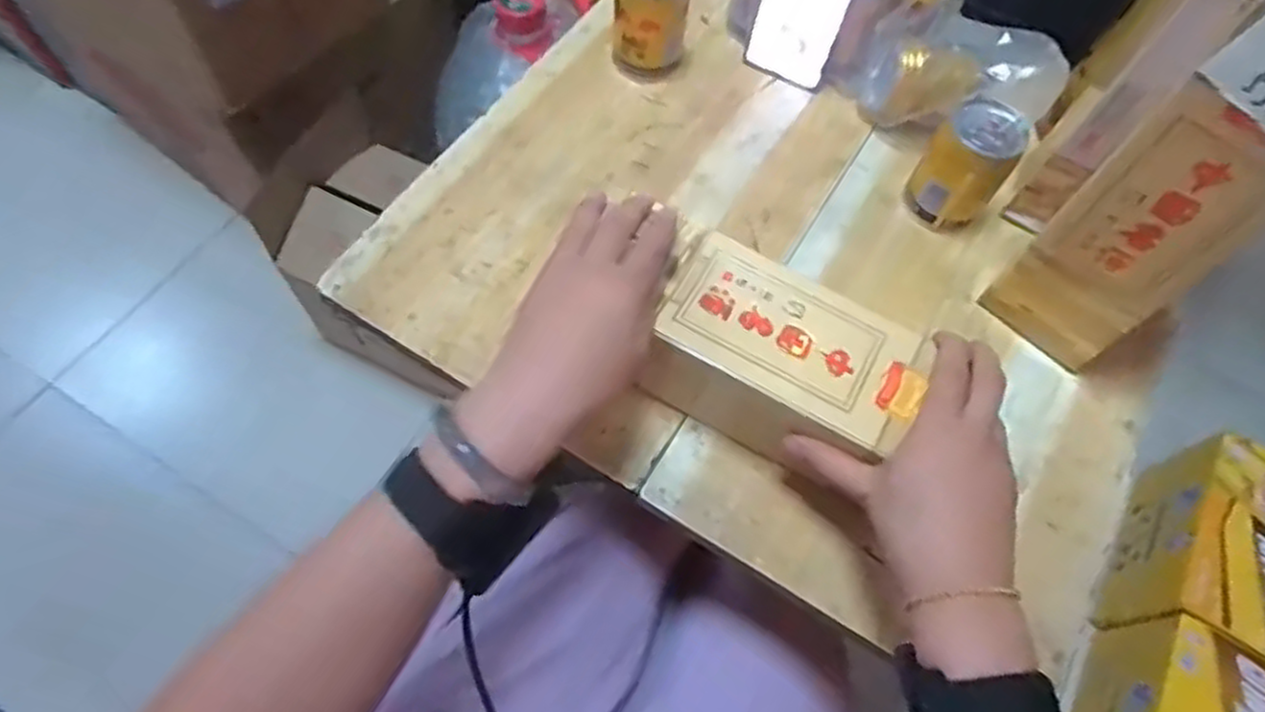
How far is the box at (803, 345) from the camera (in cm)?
51.0
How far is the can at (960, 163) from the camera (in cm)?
60.0
